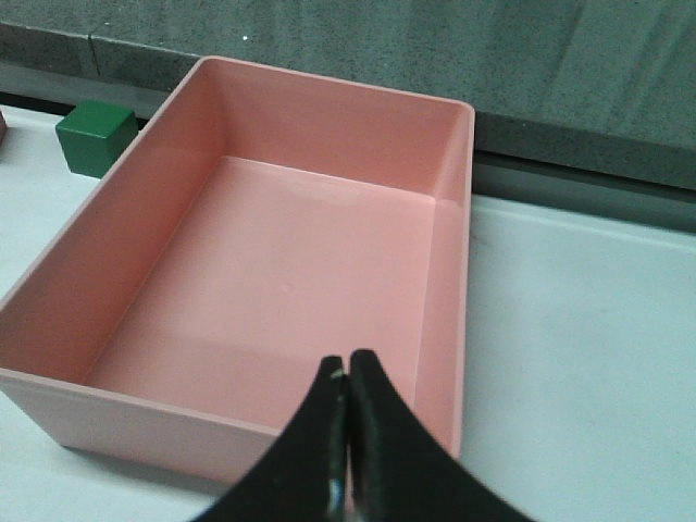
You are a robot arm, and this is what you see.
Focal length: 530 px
pixel 566,411 camera distance: 15.0 in
depth reading for pixel 56,265: 12.1 in
pixel 681,470 distance from pixel 688,455: 0.6 in
pixel 64,212 distance from viewpoint: 18.1 in
larger camera distance pixel 688,455 or pixel 264,45: pixel 264,45
camera range to pixel 681,470: 14.2 in
